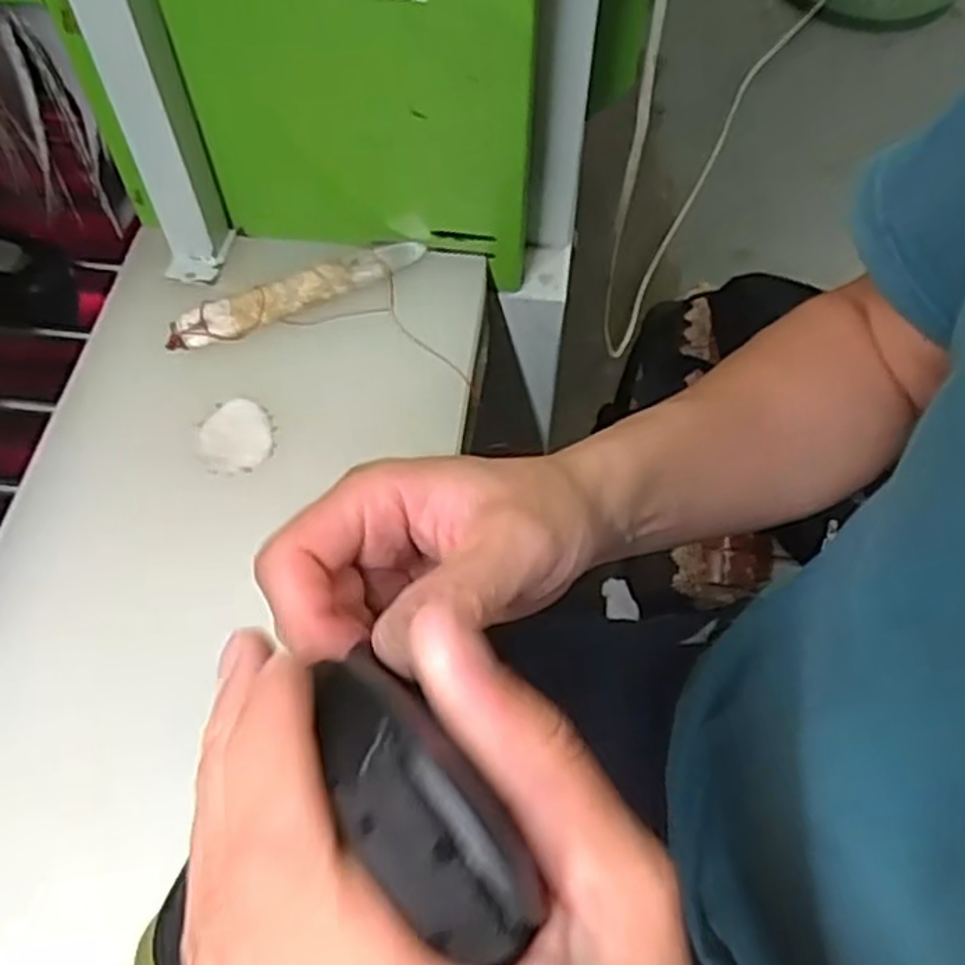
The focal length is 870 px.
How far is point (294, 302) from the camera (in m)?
0.540
